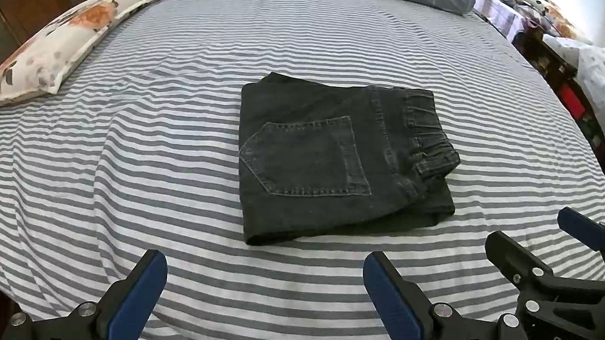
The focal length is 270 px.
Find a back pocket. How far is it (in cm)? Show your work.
Position in the image: (302, 158)
Endpoints: (245, 164), (358, 155)
Span in the image = sqrt((358 - 245)^2 + (164 - 155)^2) = 113 px
Physical span ≈ 13.0 cm
Depth = focal length * physical span / span in the image = 270 * 13.0 / 113 = 31.1 cm
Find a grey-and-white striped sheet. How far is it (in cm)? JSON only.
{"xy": [60, 190], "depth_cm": 31.0}
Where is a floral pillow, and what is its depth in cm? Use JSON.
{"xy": [43, 63], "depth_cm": 44.0}
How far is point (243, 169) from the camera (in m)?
0.286
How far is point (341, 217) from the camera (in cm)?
25.7
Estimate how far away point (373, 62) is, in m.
0.458
